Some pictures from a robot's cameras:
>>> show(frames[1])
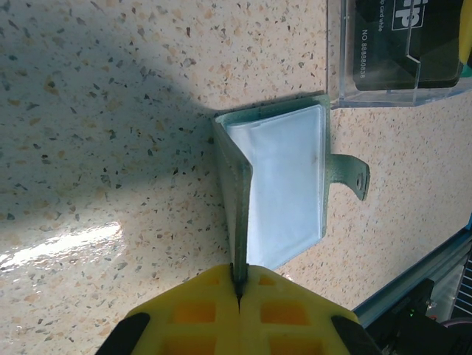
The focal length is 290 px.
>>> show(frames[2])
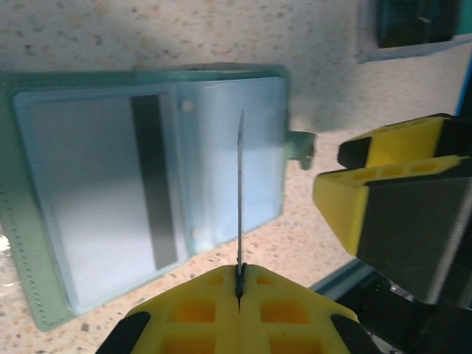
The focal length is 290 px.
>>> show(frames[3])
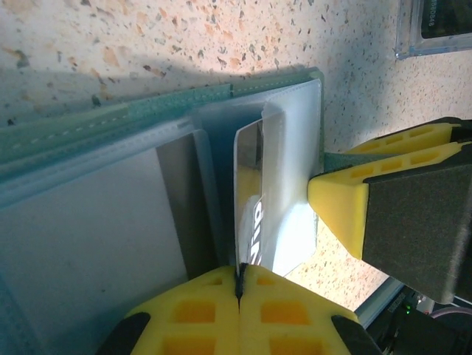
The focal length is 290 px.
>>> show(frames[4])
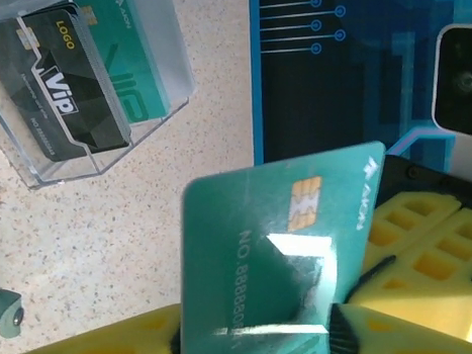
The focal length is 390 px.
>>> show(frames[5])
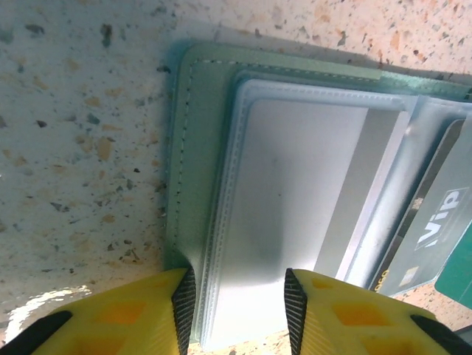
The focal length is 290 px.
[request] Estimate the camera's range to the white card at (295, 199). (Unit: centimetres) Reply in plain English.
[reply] Roughly 8.5 centimetres.
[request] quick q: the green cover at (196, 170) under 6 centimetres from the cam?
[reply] No.
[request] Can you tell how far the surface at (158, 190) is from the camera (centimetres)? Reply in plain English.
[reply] Roughly 7.8 centimetres.
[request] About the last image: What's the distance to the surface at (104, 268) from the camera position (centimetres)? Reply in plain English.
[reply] It's roughly 8.3 centimetres from the lens.
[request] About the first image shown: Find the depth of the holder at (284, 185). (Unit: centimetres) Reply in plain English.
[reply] The holder at (284, 185) sits about 17.1 centimetres away.
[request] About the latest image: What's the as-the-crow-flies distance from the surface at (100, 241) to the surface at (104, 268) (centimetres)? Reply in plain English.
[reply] Around 1.0 centimetres, point to point.
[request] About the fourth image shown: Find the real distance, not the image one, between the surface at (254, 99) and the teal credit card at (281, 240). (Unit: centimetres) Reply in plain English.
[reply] Roughly 60.6 centimetres in a straight line.
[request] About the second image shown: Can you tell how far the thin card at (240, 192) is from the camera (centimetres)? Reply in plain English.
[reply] 17.2 centimetres or so.
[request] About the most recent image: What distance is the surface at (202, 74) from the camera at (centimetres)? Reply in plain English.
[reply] Approximately 6.6 centimetres.
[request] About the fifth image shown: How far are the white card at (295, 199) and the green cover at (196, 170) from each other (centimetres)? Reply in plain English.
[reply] ~3.1 centimetres
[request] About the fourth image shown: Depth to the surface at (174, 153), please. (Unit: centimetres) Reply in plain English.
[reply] 42.5 centimetres or so.
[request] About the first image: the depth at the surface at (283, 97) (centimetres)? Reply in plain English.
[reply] About 16.1 centimetres from the camera.
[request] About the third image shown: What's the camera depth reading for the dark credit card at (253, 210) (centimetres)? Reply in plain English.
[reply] Its depth is about 10.6 centimetres.
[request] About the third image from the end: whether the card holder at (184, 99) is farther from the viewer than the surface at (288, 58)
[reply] No.
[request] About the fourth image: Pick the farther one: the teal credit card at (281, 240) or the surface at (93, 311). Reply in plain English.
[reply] It would be the surface at (93, 311).
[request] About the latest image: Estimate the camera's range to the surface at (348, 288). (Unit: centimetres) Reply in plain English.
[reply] Close to 7.4 centimetres.
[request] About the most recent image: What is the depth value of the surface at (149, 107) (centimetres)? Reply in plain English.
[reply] The surface at (149, 107) sits about 6.7 centimetres away.
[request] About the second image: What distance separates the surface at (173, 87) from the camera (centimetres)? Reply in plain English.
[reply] Roughly 13.1 centimetres.
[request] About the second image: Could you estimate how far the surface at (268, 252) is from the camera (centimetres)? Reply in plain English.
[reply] It's 22.7 centimetres away.
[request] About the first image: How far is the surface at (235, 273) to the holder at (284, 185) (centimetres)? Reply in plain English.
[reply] Best guess: 9.7 centimetres.
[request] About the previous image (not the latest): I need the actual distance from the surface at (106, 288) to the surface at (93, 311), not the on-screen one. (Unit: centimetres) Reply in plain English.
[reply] Just about 2.2 centimetres.
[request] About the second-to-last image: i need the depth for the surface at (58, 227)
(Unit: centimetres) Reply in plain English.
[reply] The depth is 28.9 centimetres.
